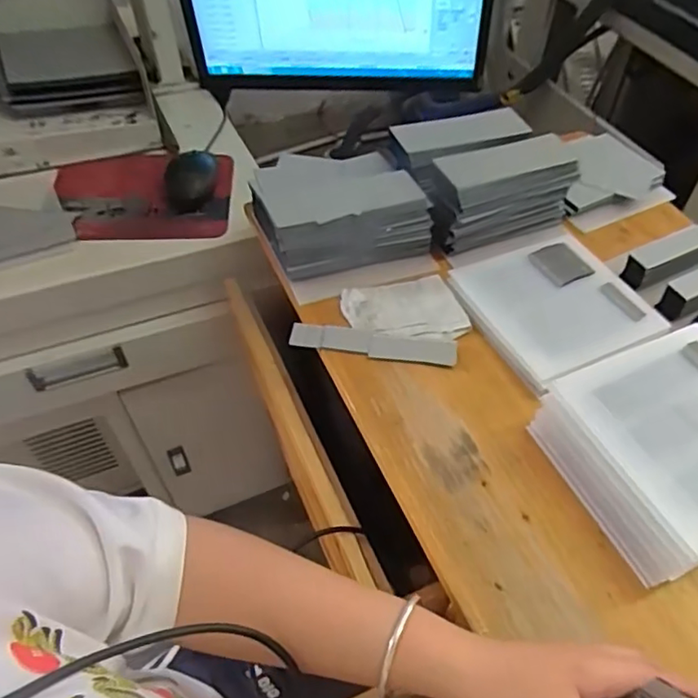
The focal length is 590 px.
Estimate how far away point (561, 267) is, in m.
0.610
